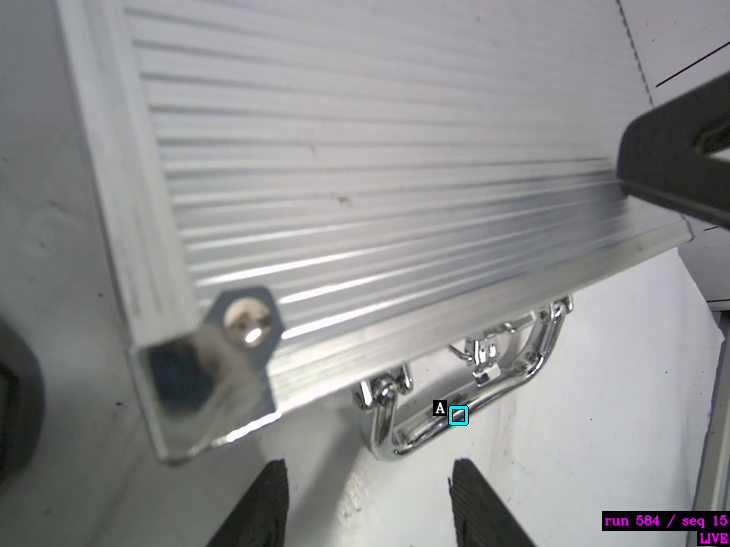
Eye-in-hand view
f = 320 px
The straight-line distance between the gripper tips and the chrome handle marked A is 5.9 cm.
